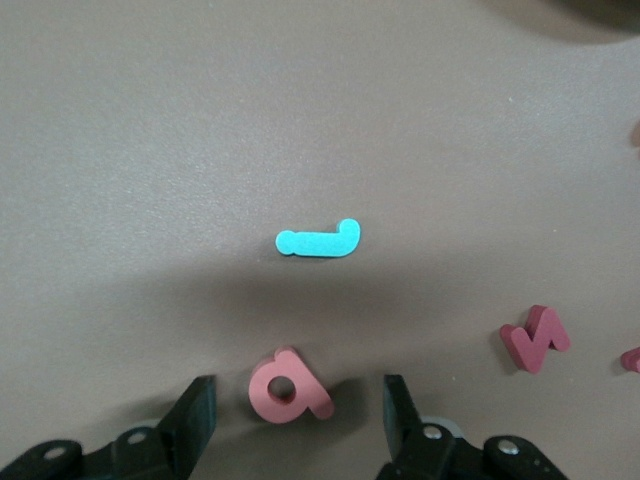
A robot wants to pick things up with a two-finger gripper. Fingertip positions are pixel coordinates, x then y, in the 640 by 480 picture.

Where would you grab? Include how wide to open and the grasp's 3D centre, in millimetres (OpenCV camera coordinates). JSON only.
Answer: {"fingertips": [[256, 244], [374, 233]], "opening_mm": 48, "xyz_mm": [-2, -2, 156]}

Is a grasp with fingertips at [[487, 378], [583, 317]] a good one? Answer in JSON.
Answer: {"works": true}

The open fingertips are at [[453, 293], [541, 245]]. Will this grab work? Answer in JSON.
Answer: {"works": false, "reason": "misses"}

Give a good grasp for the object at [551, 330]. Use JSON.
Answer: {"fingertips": [[490, 365], [572, 310]]}

